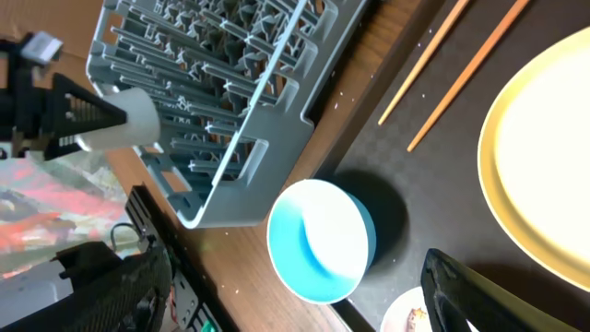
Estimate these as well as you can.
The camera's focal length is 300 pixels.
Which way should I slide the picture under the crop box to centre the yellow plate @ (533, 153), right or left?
left
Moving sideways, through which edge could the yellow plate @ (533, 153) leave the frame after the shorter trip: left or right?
right
